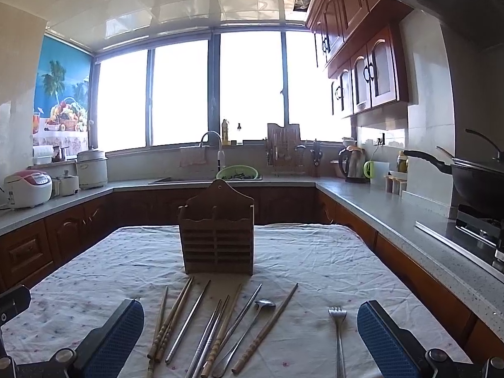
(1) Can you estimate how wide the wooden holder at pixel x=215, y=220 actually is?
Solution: 5.7 inches.
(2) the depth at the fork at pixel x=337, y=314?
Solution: 13.9 inches.
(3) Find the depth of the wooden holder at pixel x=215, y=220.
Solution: 19.0 inches.
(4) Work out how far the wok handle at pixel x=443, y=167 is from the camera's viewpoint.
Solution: 23.2 inches.
